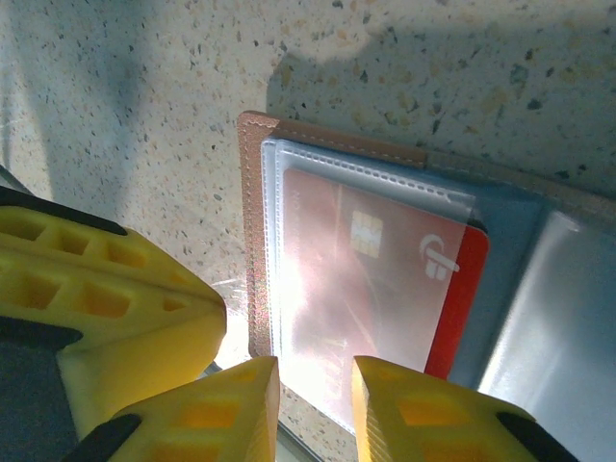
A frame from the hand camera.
1. Turning the photo upside down by spinning it 180 degrees, on which side would the card holder located at (535, 348) appear, left or right?
Left.
2. Should the camera swing right or left to carry the card holder located at (535, 348) away from the centre of the view?
Left.
